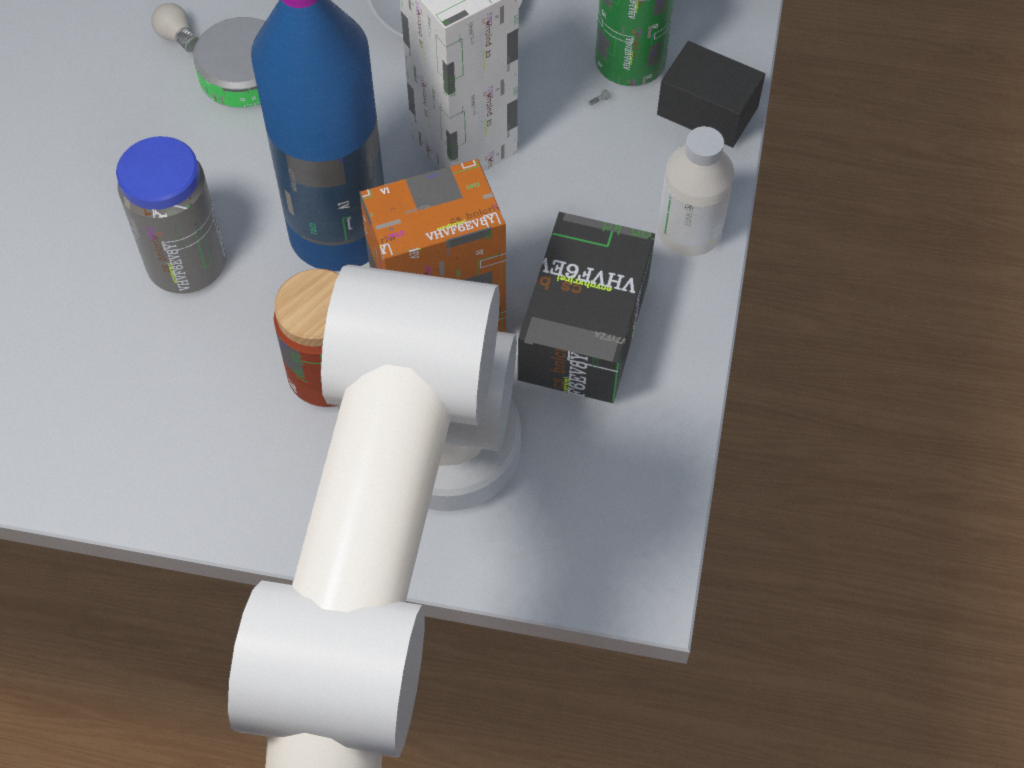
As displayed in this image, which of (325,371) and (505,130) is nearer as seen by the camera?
(325,371)

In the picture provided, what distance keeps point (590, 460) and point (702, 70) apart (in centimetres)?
38.2

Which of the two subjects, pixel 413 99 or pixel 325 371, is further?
pixel 413 99

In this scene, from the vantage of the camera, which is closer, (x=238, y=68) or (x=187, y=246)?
(x=187, y=246)

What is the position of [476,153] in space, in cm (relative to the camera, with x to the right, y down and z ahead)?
(-3.1, -20.2, 139.2)

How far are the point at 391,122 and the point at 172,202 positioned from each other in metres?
0.273

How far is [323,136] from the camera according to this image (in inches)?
47.57

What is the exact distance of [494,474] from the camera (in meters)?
1.238

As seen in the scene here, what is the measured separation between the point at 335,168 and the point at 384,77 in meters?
0.258

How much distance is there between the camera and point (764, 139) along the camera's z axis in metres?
2.413

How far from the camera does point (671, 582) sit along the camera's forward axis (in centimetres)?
123.1

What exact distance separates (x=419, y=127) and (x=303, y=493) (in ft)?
1.162

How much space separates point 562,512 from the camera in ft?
4.132

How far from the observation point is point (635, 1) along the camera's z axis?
136.7cm

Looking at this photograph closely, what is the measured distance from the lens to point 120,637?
202.3cm

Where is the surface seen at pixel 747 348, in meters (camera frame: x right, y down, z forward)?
(0.331, -0.050, 2.233)

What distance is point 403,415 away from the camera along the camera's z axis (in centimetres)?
94.8
